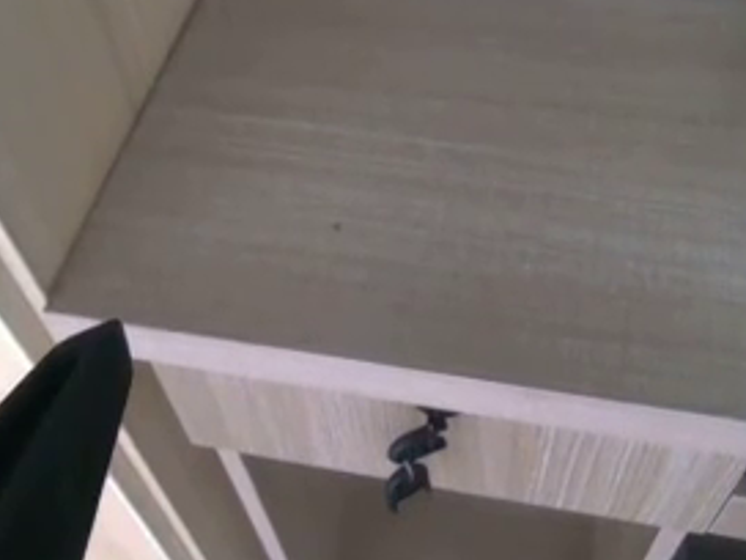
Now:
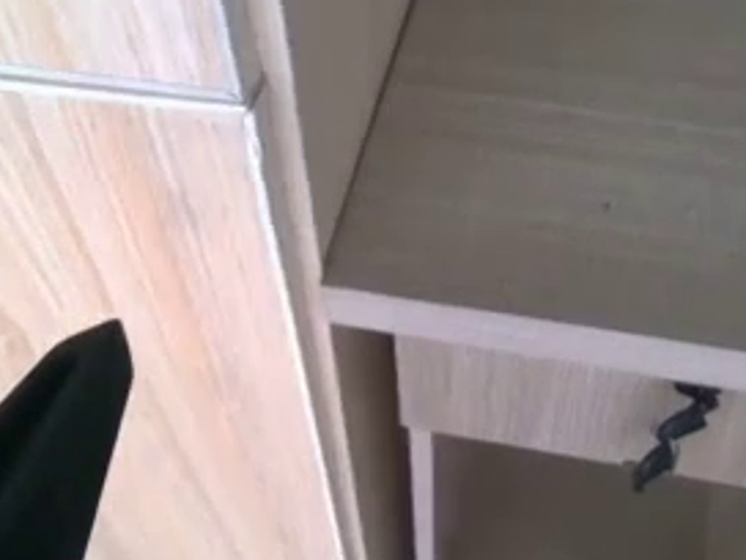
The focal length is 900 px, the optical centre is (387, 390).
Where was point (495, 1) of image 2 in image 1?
[270, 21]
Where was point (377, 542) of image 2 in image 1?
[228, 556]
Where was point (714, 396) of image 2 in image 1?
[444, 418]
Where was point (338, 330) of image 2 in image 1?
hidden
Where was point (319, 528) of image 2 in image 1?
[145, 545]
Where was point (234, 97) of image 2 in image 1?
out of view
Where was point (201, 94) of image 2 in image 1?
out of view
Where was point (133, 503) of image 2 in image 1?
out of view
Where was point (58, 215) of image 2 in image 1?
out of view
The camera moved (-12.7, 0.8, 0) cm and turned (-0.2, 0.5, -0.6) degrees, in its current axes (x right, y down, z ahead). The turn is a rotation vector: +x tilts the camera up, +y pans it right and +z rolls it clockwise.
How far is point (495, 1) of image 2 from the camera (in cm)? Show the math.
Same point in image 1: (270, 21)
Lens distortion: small
With the camera's turn undone = (270, 21) rotated by (0.2, -0.5, 0.6) degrees = (266, 16)
Disparity in x = 266 − 495 = -229 px
Pixels from centre = 266 − 387 = -121 px
Depth = (focal length × move right − pixels from centre × move ahead) / disparity = (900 × (-12.7) − (-121) × 0) / (-229) = (-11430 − 0) / (-229) = -11430 / (-229) = 49.9 cm
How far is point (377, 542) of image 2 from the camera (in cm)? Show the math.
Same point in image 1: (228, 556)
Lens distortion: small
With the camera's turn undone = (228, 556) rotated by (0.2, -0.5, 0.6) degrees = (218, 551)
Disparity in x = 218 − 377 = -159 px
Pixels from centre = 218 − 387 = -169 px
Depth = (focal length × move right − pixels from centre × move ahead) / disparity = (900 × (-12.7) − (-169) × 0) / (-159) = (-11430 − 0) / (-159) = -11430 / (-159) = 71.9 cm
